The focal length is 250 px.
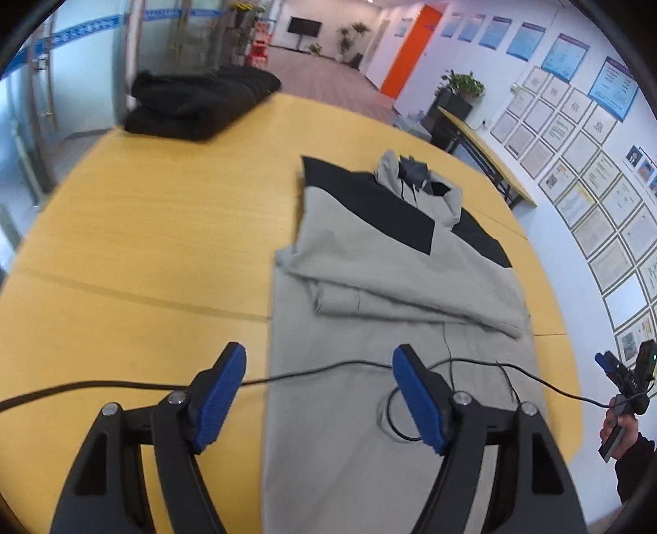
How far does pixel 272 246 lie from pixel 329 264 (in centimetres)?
7.4

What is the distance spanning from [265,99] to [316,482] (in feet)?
2.67

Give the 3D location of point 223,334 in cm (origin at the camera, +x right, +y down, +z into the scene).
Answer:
(-9.3, 5.5, 23.2)

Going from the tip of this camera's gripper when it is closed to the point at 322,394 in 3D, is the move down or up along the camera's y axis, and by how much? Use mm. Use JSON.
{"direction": "down", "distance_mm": 78}

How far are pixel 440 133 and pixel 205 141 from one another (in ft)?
9.38

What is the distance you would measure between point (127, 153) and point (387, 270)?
505 millimetres

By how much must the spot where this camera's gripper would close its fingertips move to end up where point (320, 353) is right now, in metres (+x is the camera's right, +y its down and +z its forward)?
(0.002, 0.042, 0.119)

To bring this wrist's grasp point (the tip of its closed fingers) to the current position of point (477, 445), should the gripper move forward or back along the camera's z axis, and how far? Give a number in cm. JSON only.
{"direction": "back", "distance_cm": 8.0}

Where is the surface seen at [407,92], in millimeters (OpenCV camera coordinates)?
(1639, -3406, 3513)

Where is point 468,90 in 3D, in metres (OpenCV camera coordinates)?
(1.703, -2.116, 1.880)

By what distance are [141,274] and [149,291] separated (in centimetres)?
2.6

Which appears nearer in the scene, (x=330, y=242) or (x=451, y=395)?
(x=451, y=395)

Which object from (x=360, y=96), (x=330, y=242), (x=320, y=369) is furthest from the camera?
(x=360, y=96)

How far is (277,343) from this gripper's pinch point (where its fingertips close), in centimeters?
11.9

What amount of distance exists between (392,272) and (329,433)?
227 mm

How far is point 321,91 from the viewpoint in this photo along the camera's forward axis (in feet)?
10.75

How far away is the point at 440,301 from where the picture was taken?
34.4cm

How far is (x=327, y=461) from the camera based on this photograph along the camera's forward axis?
0.621ft

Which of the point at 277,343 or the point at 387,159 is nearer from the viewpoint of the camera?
the point at 277,343

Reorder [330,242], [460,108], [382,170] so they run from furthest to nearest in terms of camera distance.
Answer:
[460,108], [382,170], [330,242]

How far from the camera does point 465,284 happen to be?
0.39m

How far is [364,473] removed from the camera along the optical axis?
19.0 cm

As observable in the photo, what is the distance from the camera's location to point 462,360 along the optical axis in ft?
0.98

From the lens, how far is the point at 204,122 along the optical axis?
38.9 cm

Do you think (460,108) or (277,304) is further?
(460,108)

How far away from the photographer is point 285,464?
0.18 metres

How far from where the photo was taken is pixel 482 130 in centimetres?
196.1
